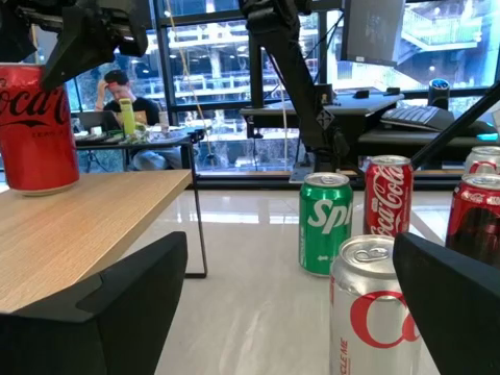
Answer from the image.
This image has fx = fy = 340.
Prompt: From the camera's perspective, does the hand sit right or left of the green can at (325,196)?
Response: left

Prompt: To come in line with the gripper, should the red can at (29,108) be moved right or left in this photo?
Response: right

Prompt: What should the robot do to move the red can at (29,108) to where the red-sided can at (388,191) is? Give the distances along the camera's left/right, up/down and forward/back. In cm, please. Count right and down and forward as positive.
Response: (+38.7, +7.4, +16.0)

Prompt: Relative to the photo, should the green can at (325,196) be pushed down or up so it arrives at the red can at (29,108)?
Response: up

